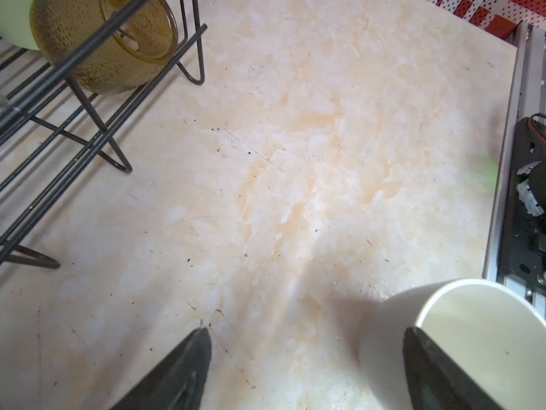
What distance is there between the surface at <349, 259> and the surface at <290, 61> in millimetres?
223 millimeters.

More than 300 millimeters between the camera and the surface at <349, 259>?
No.

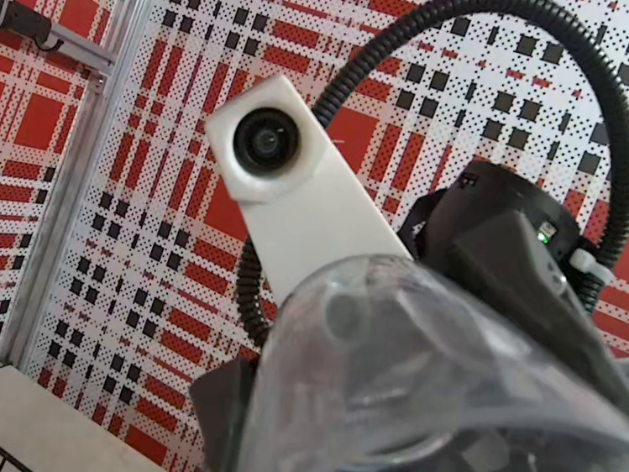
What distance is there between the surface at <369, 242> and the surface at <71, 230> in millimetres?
766 millimeters.

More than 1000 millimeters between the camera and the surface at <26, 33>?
No.

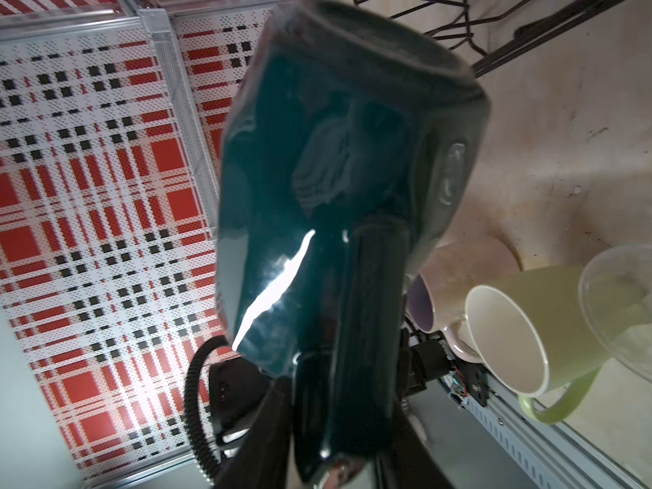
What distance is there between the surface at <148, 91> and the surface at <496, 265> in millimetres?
786 millimeters.

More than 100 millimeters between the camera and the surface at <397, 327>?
No.

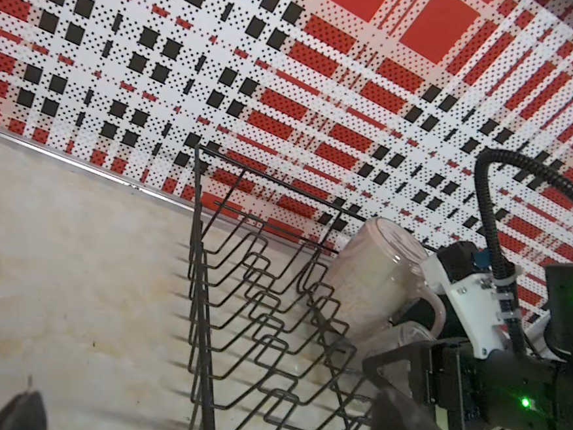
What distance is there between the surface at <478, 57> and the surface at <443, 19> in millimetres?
75 millimeters.

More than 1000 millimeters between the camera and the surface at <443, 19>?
No.

